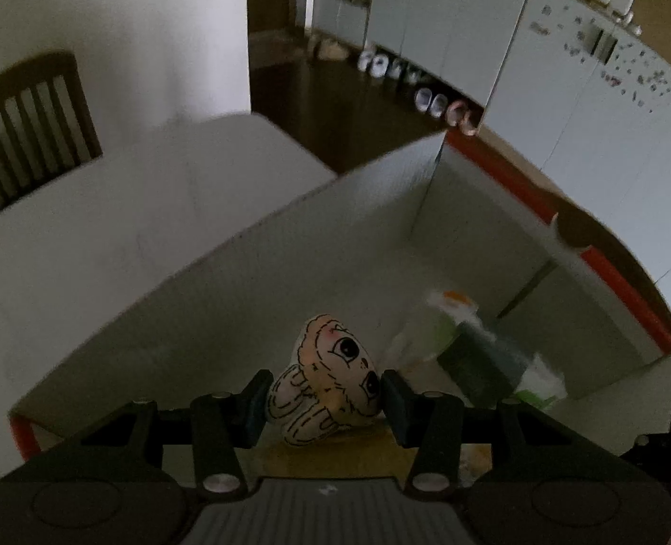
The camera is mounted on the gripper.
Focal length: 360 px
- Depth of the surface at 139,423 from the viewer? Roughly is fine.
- Approximately 8 cm.
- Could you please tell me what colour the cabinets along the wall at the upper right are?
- The cabinets are white, though they look greyish in the dim light.
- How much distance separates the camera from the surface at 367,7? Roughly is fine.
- Roughly 180 cm from the viewpoint.
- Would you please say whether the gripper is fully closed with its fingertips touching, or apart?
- The gripper's fingertips are apart, with a cartoon-faced object between them.
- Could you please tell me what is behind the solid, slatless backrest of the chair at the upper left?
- Actually, the chair's backrest has slats, with a pale wall behind it.
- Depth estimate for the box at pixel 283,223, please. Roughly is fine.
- 16 cm.
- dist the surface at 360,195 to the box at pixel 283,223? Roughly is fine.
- Just about 5 cm.
